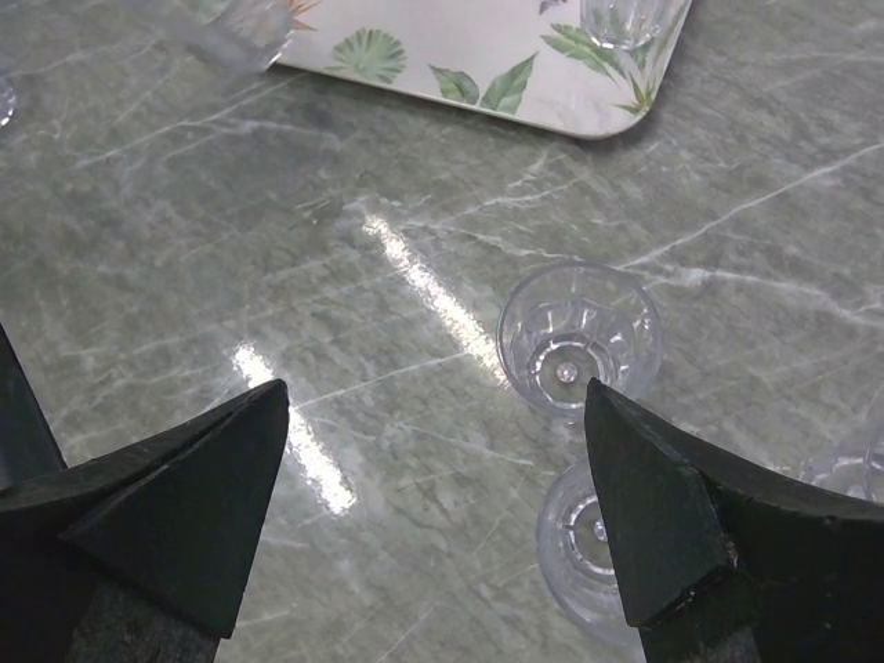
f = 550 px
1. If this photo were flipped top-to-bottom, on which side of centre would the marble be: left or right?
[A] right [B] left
B
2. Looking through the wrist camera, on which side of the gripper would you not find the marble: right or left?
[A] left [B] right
B
